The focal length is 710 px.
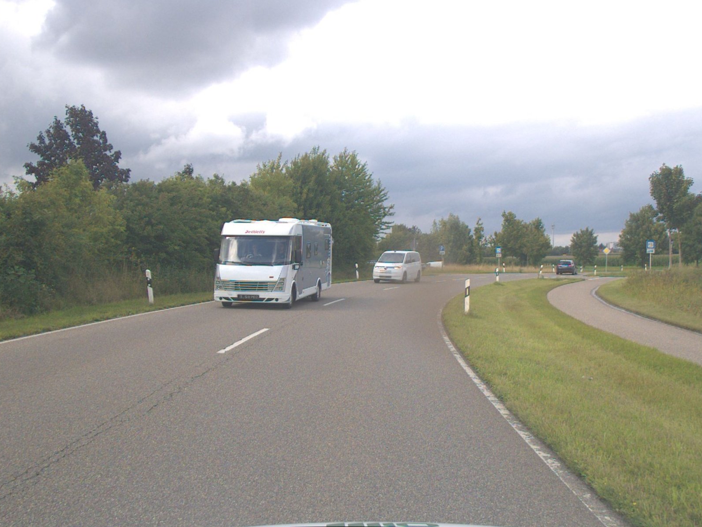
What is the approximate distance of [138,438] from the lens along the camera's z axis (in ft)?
19.5

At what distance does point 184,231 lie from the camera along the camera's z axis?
2874cm

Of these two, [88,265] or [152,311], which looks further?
[88,265]

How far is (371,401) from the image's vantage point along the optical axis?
25.4ft

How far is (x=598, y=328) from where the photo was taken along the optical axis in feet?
53.8

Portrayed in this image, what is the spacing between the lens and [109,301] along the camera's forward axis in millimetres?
21581

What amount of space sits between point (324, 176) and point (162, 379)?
44221 mm

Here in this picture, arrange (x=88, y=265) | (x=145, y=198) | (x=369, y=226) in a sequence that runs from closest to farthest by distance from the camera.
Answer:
(x=88, y=265), (x=145, y=198), (x=369, y=226)

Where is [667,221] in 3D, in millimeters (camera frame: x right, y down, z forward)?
(21083, -2658, 47324)

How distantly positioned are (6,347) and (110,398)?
4.81 metres

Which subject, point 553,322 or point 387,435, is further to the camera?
point 553,322

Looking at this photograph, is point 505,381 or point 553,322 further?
point 553,322

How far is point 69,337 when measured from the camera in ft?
41.4

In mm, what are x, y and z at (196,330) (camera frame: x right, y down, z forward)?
(-3104, 1286, 14189)

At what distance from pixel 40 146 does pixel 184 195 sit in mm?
9757

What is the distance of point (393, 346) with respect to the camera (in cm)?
1265

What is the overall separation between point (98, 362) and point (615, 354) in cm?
847

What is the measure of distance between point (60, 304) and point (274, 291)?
5.93 m

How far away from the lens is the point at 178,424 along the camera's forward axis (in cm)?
643

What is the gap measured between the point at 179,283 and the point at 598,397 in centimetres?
2223

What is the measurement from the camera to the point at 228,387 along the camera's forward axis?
833 cm

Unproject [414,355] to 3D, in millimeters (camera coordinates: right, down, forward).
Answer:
(1039, 1414, 11525)

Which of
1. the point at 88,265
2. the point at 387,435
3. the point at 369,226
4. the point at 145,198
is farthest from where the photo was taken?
the point at 369,226
